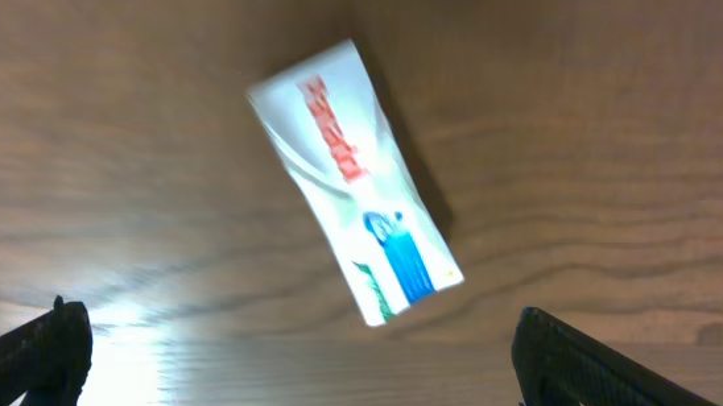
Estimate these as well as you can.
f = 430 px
- open gripper how much for the skewed packet? (in centimetres) A rough figure will do.
- about 5 centimeters
- Estimate the actual length of the skewed packet. (in centimetres) A rough figure will do.
- about 12 centimeters
- In this picture, how far from the camera is the skewed packet? (in centimetres) A rough figure will do.
- about 19 centimeters
